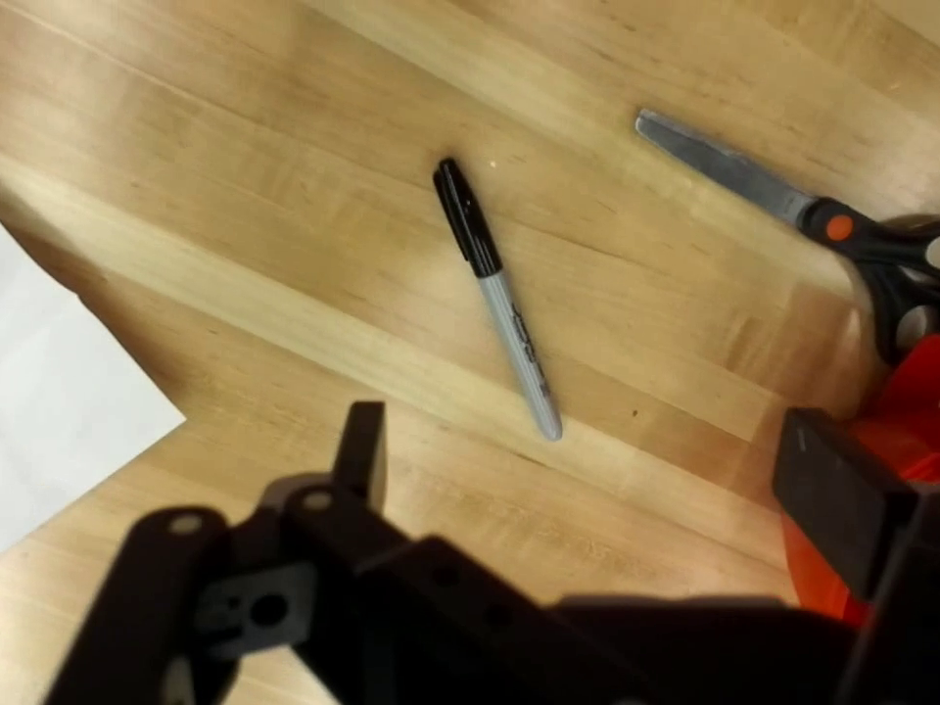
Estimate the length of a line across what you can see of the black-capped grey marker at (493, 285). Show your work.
Actual span ≈ 13.8 cm
Edges: (442, 160), (556, 440)
Span in pixels = sqrt((556 - 442)^2 + (440 - 160)^2) = 302 px
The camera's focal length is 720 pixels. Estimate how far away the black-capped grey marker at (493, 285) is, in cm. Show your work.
Distance from the camera = focal length * actual span / span in pixels = 720 * 13.8 / 302 = 32.9 cm
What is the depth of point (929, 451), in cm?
28.0
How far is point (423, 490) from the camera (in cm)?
35.2
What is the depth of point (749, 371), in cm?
34.0
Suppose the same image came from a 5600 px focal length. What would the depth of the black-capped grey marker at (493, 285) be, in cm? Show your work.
Distance from the camera = focal length * actual span / span in pixels = 5600 * 13.8 / 302 = 255.9 cm
